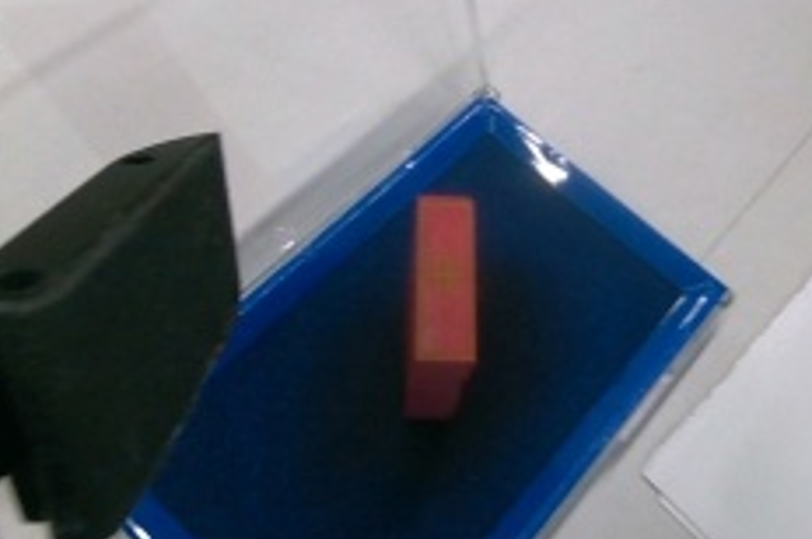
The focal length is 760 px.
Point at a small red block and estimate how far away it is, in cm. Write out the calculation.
Pixel: (442, 302)
Opposite edges: (412, 305), (479, 308)
Size in the image = √((479 - 412)² + (308 - 305)²) = 67 px
Real size ≈ 1.2 cm
Distance = focal length × real size / size in the image = 760 × 1.2 / 67 = 13.6 cm
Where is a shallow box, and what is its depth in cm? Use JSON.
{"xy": [330, 474], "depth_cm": 15.8}
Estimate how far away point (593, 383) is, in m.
0.176
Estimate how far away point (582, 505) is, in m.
0.177
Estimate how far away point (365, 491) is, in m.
0.158
